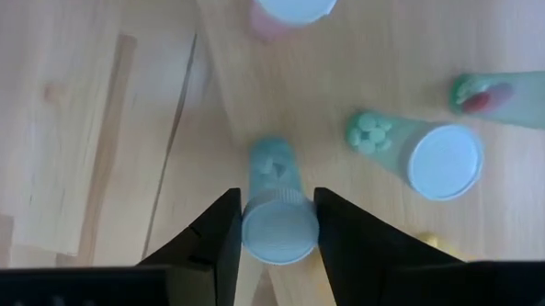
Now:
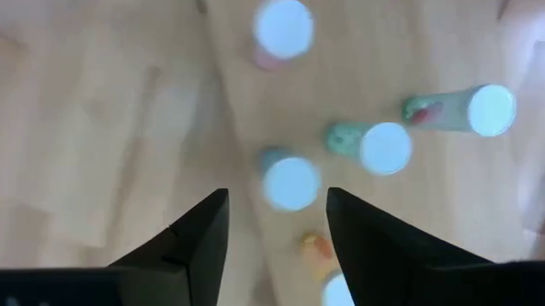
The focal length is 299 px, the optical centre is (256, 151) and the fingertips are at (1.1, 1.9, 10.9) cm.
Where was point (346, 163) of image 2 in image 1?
[372, 163]
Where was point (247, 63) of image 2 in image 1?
[242, 33]
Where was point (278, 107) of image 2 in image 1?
[285, 92]
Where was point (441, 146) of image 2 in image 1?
[499, 140]
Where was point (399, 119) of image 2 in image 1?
[446, 106]
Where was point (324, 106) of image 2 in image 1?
[347, 87]
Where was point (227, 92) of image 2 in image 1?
[215, 71]
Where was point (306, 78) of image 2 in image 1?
[323, 51]
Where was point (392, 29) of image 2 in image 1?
out of view
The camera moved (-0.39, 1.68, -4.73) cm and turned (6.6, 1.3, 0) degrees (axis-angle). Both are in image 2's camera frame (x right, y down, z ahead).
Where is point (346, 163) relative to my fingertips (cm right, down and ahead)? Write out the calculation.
Match in image 1: (372, 163)
Lens distortion: small
Corrected for the turn = (372, 163) rotated by (-6.6, -1.3, 0) degrees = (366, 198)
Disparity in y = 198 - 163 = 35 px
Pixels from centre = 198 - 151 = 47 px
Depth = (focal length * move down - pixels from centre * move ahead) / disparity = (299 * 1.68 - 47 * (-4.73)) / 35 = (502.32 - (-222.31)) / 35 = 724.63 / 35 = 20.7 cm
Right of the camera = (x - centre x) * depth / focal length = (346 - 256) * 20.7 / 299 = 6.2 cm
Down from the camera = (y - centre y) * depth / focal length = (163 - 151) * 20.7 / 299 = 0.8 cm
Offset = (right, down, depth) - fingertips = (6.2, 0.8, 20.7) - (1.1, 1.9, 10.9) = (5.1, -1.1, 9.8) cm
If I closed now, would that point be between the fingertips? no
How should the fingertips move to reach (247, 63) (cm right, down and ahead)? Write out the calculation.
Match in image 1: (242, 33)
Lens distortion: small
Corrected for the turn = (242, 33) rotated by (-6.6, -1.3, 0) degrees = (236, 71)
Disparity in x = 236 - 247 = -11 px
Pixels from centre = 236 - 256 = -20 px
Depth = (focal length * move right - pixels from centre * move ahead) / disparity = (299 * (-0.39) - (-20) * (-4.73)) / (-11) = (-116.61 - 94.6) / (-11) = -211.21 / (-11) = 19.2 cm
Right of the camera = (x - centre x) * depth / focal length = (247 - 256) * 19.2 / 299 = -0.6 cm
Down from the camera = (y - centre y) * depth / focal length = (63 - 151) * 19.2 / 299 = -5.7 cm
Offset = (right, down, depth) - fingertips = (-0.6, -5.7, 19.2) - (1.1, 1.9, 10.9) = (-1.7, -7.6, 8.3) cm
If I closed now, would that point be between the fingertips? no
